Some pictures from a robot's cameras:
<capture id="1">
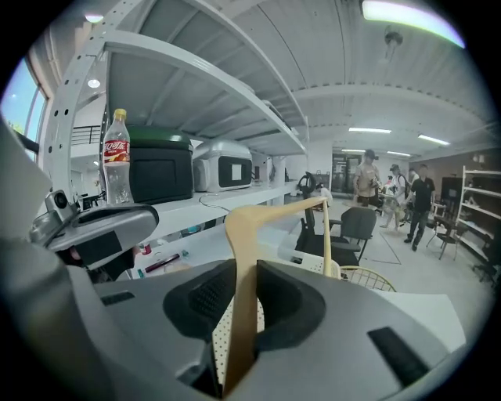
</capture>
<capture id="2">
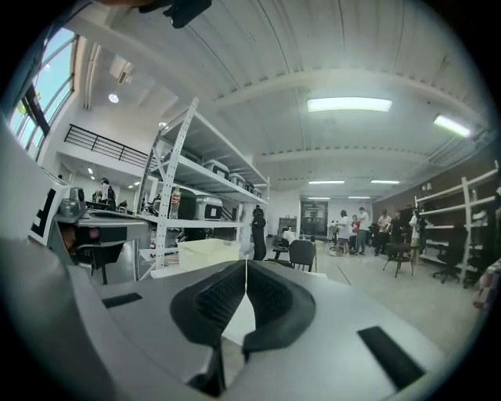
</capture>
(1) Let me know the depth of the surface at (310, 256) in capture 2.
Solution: 162 cm
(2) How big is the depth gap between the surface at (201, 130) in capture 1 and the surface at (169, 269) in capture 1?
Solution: 26 cm
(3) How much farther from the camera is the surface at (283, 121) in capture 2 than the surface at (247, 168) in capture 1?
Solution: 123 cm
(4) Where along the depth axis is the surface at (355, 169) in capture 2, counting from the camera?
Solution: 295 cm
